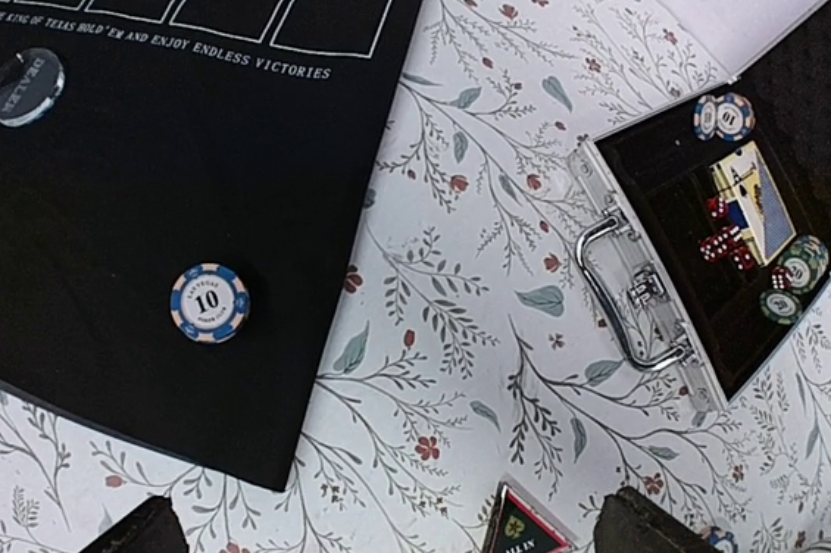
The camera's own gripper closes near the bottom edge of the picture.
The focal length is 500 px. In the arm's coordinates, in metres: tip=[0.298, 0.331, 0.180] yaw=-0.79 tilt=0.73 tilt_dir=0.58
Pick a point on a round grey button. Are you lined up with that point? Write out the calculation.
Round grey button: at (27, 86)
Going straight down, the gripper lands at: (334, 453)
Error right in the picture: about -0.217 m
Error up in the picture: about 0.222 m
Picture right, in the arm's axes = (cos(yaw), sin(yaw)) = (cos(-0.79), sin(-0.79)) = (0.704, -0.710)
Picture up, in the arm's axes = (-sin(yaw), cos(yaw)) = (0.710, 0.704)
Move = error right * picture right + error up * picture up = -0.217 * (0.704, -0.710) + 0.222 * (0.710, 0.704) = (0.005, 0.310) m
New position = tip + move = (0.298, 0.331) + (0.005, 0.310) = (0.303, 0.641) m
Length of the move = sqrt(0.005^2 + 0.310^2) = 0.310 m
Lined up (within 0.02 m)? 0.310 >= 0.02, so no
